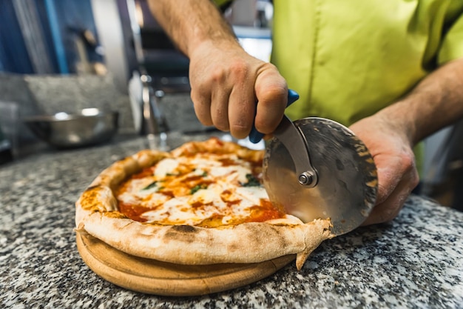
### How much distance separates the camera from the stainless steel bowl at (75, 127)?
869 millimetres.

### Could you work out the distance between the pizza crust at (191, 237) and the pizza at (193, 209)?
102 millimetres.

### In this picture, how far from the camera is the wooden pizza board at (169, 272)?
295 millimetres.

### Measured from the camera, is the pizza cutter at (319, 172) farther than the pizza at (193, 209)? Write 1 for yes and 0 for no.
0

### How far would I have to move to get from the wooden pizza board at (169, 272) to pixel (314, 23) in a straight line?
423 millimetres.

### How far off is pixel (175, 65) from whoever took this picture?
1008 millimetres.

